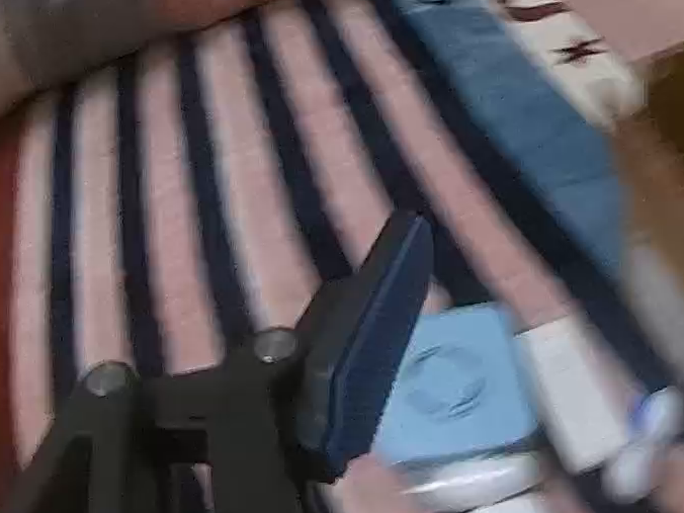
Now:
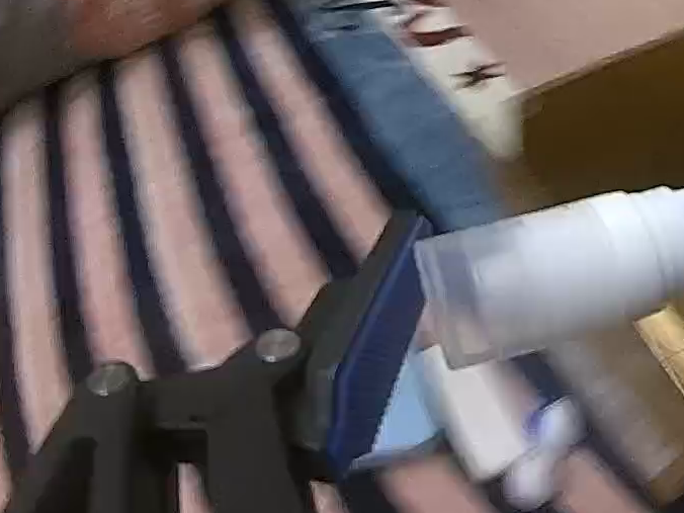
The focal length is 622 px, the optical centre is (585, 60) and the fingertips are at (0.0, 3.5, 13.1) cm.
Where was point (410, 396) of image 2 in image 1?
[507, 381]
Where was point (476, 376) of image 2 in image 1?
[577, 363]
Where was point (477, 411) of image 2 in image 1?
[576, 399]
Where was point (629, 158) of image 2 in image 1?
out of view
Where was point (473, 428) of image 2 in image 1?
[570, 417]
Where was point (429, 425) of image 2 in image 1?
[526, 413]
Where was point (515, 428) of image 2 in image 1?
[616, 418]
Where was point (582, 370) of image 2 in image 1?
out of view
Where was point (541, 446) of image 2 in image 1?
[645, 438]
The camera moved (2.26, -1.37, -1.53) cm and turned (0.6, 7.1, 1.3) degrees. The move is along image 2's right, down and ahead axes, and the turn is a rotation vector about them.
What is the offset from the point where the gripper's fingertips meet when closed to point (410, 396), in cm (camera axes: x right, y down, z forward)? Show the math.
Match in image 1: (507, 381)
Lens distortion: too large to triangulate
Estimated depth ≈ 27.8 cm
Right of the camera ≈ -9.0 cm
Down from the camera ≈ 17.3 cm
Offset = (right, down, depth) − fingertips = (-9.0, 17.3, 27.8) − (0.0, 3.5, 13.1) = (-9.0, 13.8, 14.7) cm
If I closed now, would that point be between the fingertips? no
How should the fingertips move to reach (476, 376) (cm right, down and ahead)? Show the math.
Match in image 1: (577, 363)
Lens distortion: too large to triangulate
Estimated depth ≈ 30.4 cm
Right of the camera ≈ -5.9 cm
Down from the camera ≈ 17.2 cm
Offset = (right, down, depth) − fingertips = (-5.9, 17.2, 30.4) − (0.0, 3.5, 13.1) = (-5.9, 13.7, 17.3) cm
If I closed now, would that point be between the fingertips? no
